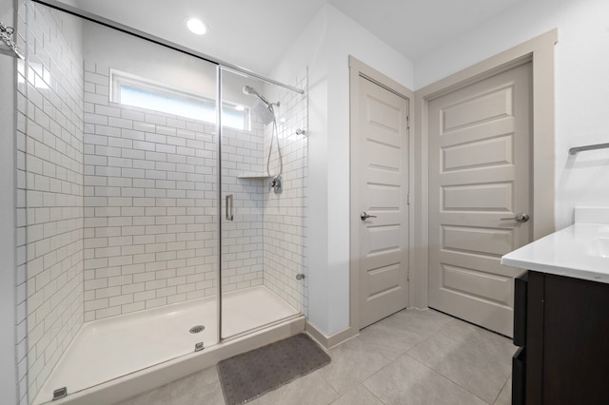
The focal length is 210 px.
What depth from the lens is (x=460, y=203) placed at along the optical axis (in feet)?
6.11

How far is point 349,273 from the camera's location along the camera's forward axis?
1.66 m

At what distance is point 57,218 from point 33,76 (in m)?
0.79

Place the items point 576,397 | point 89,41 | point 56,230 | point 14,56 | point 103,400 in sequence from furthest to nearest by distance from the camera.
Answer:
point 89,41 > point 56,230 > point 103,400 > point 14,56 > point 576,397

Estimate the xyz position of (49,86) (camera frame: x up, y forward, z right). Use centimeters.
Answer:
(68, 126, -150)

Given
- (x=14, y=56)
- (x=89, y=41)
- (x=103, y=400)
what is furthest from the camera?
(x=89, y=41)

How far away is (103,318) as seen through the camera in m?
1.77

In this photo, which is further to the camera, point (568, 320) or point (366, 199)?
point (366, 199)

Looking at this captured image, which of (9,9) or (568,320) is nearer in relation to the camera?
(568,320)

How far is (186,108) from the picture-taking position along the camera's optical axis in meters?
2.10

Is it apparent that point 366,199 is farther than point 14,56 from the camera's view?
Yes

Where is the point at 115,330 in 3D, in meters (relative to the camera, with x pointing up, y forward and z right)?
(-1.02, 1.71, -1.51)

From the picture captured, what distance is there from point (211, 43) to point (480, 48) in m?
2.27

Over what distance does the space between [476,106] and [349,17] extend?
4.11 ft

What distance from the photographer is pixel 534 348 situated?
591 mm

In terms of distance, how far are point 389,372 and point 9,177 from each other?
217 cm

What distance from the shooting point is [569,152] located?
1325 millimetres

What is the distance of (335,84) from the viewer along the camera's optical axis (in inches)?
62.9

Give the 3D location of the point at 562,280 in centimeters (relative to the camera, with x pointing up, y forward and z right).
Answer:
(-20, 56, 67)

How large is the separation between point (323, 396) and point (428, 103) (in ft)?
8.16

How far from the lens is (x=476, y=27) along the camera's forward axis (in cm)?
172

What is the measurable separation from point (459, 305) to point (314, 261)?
4.47ft

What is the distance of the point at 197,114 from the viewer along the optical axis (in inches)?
84.3
